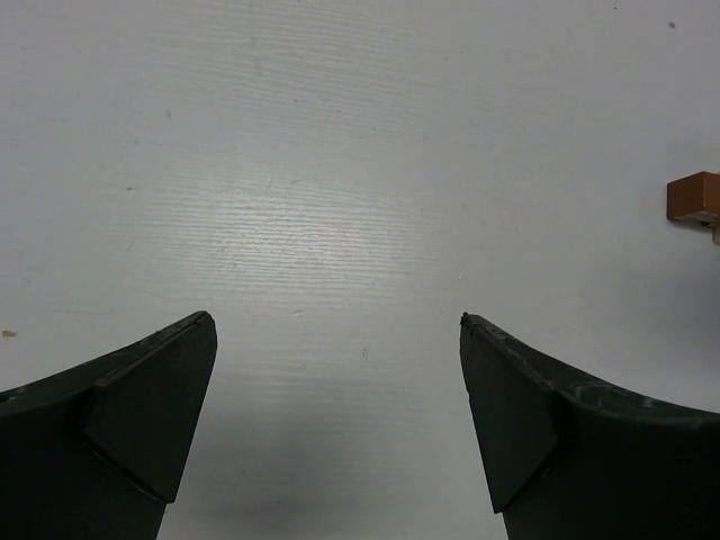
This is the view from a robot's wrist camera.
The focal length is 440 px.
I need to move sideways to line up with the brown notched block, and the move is 257 millimeters to the right.
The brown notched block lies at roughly 323 millimeters from the camera.
